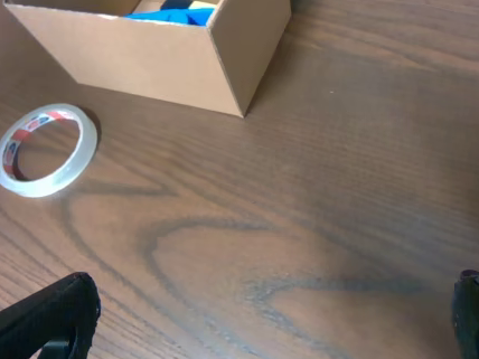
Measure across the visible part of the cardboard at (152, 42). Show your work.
Real span ≈ 21.1 cm
Edges: (40, 42), (276, 42)
Apparent span = 276 − 40 = 236 px
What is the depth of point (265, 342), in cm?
23.3
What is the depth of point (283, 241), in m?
0.263
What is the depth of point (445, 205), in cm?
25.6
